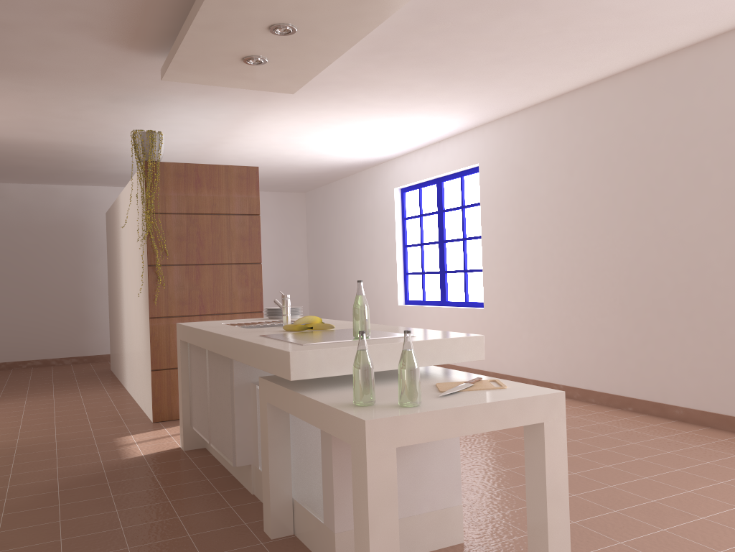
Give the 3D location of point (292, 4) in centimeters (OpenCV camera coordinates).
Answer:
(-36, -129, 304)

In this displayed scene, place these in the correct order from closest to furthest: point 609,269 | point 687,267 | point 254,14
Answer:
point 254,14 → point 687,267 → point 609,269

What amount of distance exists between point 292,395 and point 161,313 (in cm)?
291

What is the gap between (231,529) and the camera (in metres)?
2.70

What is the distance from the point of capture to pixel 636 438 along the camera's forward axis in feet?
12.9

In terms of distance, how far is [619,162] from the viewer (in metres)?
4.74

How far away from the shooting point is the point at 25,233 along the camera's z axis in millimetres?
8657

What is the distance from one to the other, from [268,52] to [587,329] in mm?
3211

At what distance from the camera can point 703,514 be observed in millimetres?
2681

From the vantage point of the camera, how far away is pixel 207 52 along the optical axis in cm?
362

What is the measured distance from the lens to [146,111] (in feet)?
17.4

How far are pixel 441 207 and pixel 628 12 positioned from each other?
11.8 feet

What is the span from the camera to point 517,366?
230 inches

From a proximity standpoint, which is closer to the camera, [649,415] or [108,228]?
[649,415]

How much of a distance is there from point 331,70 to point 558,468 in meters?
3.24

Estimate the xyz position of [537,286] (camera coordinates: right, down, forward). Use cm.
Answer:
(149, 9, 557)

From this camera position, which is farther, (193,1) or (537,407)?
(193,1)

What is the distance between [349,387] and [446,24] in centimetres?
236

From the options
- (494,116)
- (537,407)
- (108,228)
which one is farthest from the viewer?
(108,228)

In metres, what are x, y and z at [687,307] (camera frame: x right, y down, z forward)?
(2.15, 0.21, 4.27)

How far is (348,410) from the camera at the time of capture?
1.91 metres

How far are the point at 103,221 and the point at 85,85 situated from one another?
4.88 metres

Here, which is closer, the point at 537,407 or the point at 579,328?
the point at 537,407
